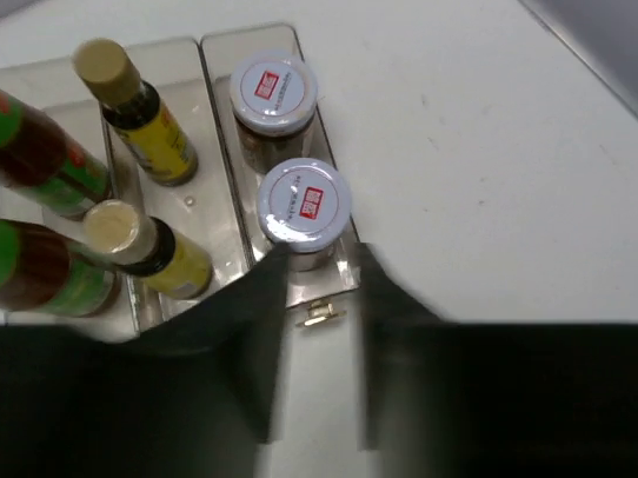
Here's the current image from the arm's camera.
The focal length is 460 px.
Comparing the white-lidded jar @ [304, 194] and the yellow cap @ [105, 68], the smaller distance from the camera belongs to the yellow cap.
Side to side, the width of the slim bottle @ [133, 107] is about 0.035 meters.
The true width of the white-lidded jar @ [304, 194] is 0.062 meters.
